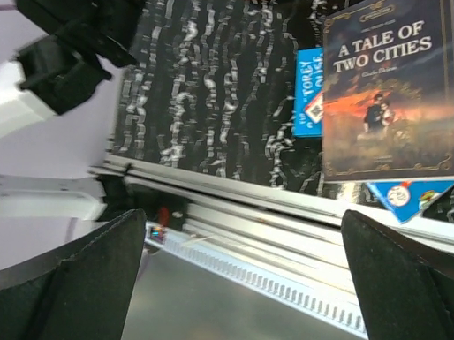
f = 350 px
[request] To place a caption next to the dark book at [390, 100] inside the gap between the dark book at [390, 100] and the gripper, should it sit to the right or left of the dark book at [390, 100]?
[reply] left
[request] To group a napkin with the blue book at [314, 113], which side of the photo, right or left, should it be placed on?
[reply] right
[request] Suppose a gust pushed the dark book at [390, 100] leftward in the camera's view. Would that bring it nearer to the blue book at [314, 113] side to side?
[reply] yes
